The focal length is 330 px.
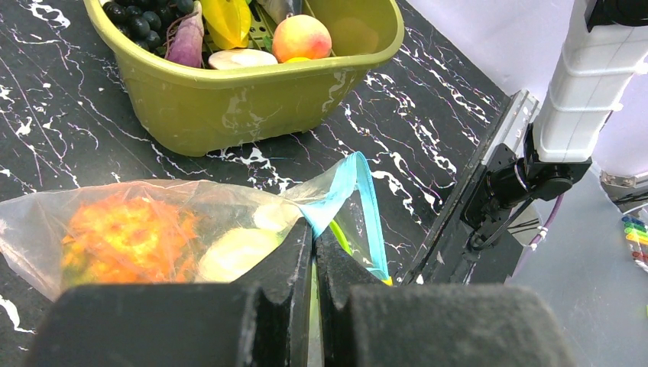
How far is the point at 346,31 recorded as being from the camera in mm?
406

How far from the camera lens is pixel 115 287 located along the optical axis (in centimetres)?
3.5

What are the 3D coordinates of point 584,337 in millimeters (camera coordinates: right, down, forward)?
(405, 230, 497)

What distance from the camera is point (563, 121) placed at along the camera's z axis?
1.196 ft

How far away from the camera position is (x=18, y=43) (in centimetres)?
35.0

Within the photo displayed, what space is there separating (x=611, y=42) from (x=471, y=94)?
346mm

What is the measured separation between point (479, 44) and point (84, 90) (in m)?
0.68

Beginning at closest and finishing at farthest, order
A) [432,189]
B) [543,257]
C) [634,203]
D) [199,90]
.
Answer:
[199,90] → [432,189] → [543,257] → [634,203]

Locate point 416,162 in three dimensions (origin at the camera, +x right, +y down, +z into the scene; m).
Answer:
(0.149, -0.037, 0.502)

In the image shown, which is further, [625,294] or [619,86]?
[625,294]

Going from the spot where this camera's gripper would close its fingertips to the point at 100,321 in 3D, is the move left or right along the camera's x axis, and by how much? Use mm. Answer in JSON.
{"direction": "left", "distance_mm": 20}

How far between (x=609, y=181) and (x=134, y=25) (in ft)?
2.87

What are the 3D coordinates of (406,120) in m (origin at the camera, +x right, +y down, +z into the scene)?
(0.141, -0.106, 0.527)

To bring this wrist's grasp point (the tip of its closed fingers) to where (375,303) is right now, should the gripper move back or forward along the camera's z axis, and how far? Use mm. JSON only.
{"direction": "back", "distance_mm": 116}

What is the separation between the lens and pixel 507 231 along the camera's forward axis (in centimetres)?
51.7

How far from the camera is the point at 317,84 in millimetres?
307

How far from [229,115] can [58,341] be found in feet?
0.92

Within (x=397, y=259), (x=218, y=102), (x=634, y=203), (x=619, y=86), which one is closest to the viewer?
(x=218, y=102)

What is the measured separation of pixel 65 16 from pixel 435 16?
624 mm

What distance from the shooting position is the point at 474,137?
577 millimetres

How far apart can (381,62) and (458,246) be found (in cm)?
29.8

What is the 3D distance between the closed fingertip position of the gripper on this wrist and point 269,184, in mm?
256

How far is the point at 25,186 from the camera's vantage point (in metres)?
0.30

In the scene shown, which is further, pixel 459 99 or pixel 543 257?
pixel 459 99

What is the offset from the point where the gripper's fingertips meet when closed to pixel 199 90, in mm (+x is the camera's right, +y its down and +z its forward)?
(-87, -90, 96)

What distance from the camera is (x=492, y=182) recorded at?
20.26 inches

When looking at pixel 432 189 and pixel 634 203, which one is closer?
pixel 432 189
